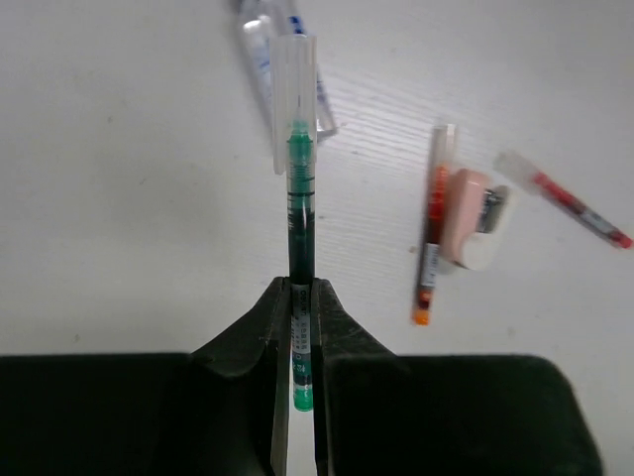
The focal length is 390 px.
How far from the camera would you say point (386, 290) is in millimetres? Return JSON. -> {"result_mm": 268}
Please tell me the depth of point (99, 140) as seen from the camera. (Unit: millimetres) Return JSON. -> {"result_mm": 216}
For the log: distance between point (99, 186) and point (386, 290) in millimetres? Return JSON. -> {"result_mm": 190}
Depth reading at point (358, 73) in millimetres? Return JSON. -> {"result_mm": 251}
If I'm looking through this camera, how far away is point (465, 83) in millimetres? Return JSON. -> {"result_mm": 271}
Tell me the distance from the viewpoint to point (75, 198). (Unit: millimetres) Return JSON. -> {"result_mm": 215}
